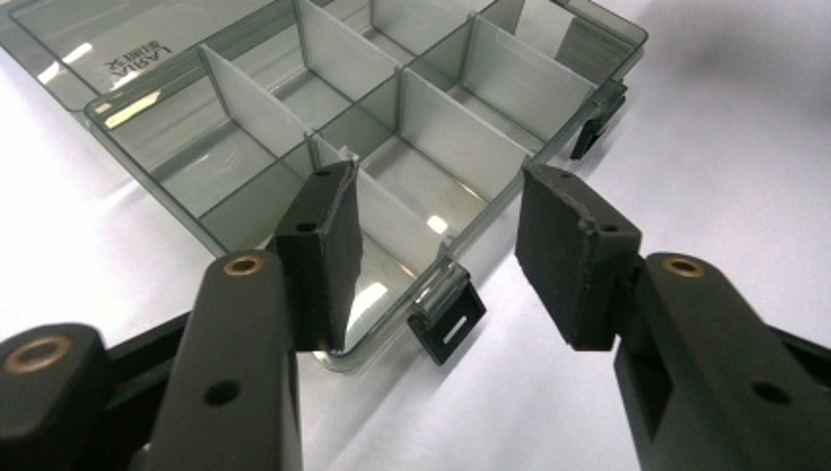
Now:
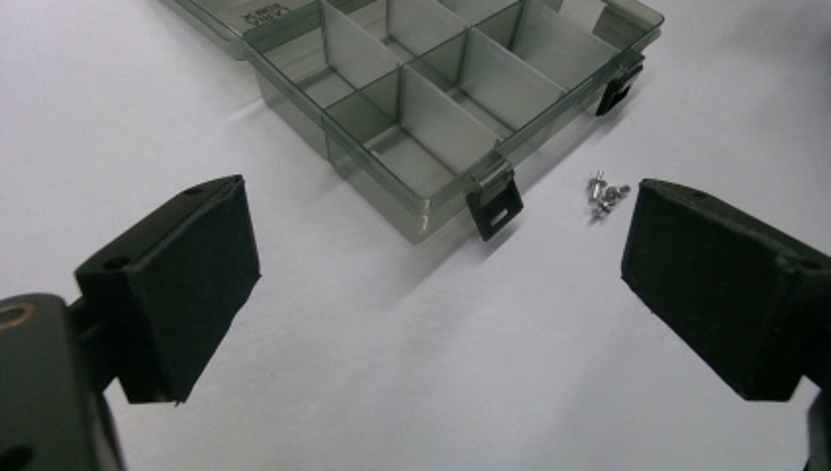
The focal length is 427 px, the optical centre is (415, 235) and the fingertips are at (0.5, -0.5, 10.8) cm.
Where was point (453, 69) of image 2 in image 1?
[388, 117]
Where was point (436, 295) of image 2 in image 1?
[377, 444]
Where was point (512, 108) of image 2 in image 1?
[467, 166]
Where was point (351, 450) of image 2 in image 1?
out of view
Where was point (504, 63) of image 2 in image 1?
[450, 111]
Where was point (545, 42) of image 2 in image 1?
[503, 69]
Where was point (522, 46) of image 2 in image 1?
[475, 72]
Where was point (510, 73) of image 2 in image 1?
[459, 122]
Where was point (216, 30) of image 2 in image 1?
[58, 97]
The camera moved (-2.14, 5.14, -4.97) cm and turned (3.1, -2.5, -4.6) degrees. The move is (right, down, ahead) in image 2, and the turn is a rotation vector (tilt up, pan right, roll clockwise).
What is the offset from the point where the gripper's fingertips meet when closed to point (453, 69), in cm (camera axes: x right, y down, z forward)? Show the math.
Same point in image 1: (388, 117)
Lens distortion: small
Corrected for the turn = (388, 117) rotated by (-3.1, 2.5, 4.6) degrees = (415, 141)
Disparity in y = 141 − 69 = 72 px
Pixels from centre = 141 − 235 = -94 px
Depth = (focal length × move down − pixels from centre × move ahead) / disparity = (427 × 5.14 − (-94) × (-4.97)) / 72 = (2194.78 − 467.18) / 72 = 1727.6 / 72 = 24.0 cm
Right of the camera = (x − centre x) × depth / focal length = (453 − 415) × 24.0 / 427 = 2.1 cm
Down from the camera = (y − centre y) × depth / focal length = (69 − 235) × 24.0 / 427 = -9.3 cm
Offset = (right, down, depth) − fingertips = (2.1, -9.3, 24.0) − (0.5, -0.5, 10.8) = (1.6, -8.8, 13.2) cm
Is that point where the fingertips would close? no
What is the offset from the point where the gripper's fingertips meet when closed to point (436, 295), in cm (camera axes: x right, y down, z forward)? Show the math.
Same point in image 1: (377, 444)
Lens distortion: small
Corrected for the turn = (377, 444) rotated by (-3.1, 2.5, 4.6) degrees = (377, 469)
Disparity in y = 469 − 295 = 174 px
Pixels from centre = 469 − 235 = 234 px
Depth = (focal length × move down − pixels from centre × move ahead) / disparity = (427 × 5.14 − 234 × (-4.97)) / 174 = (2194.78 − (-1162.98)) / 174 = 3357.76 / 174 = 19.3 cm
Right of the camera = (x − centre x) × depth / focal length = (436 − 415) × 19.3 / 427 = 0.9 cm
Down from the camera = (y − centre y) × depth / focal length = (295 − 235) × 19.3 / 427 = 2.7 cm
Offset = (right, down, depth) − fingertips = (0.9, 2.7, 19.3) − (0.5, -0.5, 10.8) = (0.4, 3.2, 8.5) cm
Is that point where the fingertips would close? no
